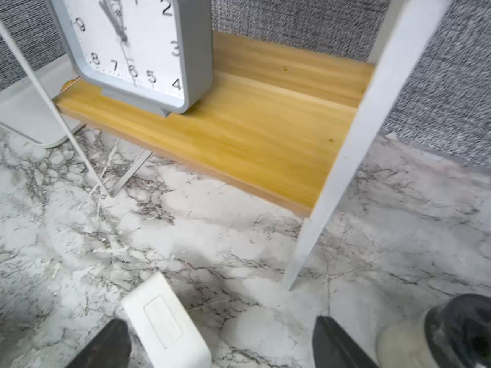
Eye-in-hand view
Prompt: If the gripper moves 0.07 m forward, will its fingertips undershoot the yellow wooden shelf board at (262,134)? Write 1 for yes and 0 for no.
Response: 1

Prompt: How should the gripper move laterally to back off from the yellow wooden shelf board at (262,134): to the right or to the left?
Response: left

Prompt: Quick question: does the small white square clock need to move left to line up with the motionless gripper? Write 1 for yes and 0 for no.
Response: 0

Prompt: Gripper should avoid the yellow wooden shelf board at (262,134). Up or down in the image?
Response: down

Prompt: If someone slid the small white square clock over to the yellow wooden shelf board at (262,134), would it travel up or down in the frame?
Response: down

